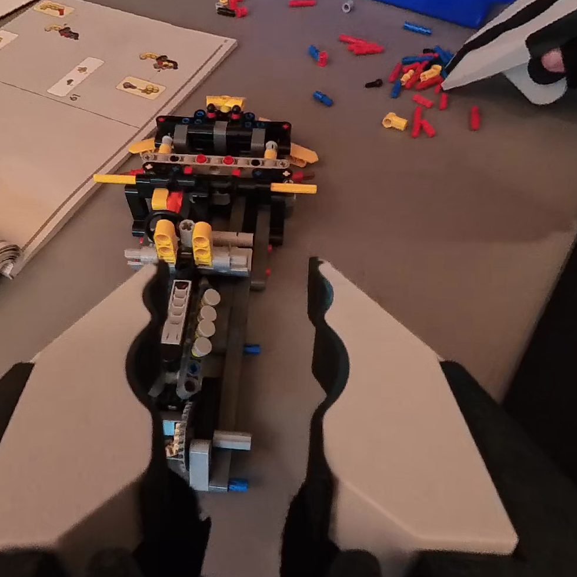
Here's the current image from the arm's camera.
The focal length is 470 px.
(1) Could you estimate how far point (350,543) is from the camera?
Solution: around 7.2 cm
(2) What's the length of the vector from the bench @ (444,230) to point (276,450)?
Solution: around 16.8 cm
(3) The bench @ (444,230) — depth?
Solution: around 29.6 cm
(4) How far away does point (276,450) sit from the point where this was shot?
Solution: around 21.1 cm
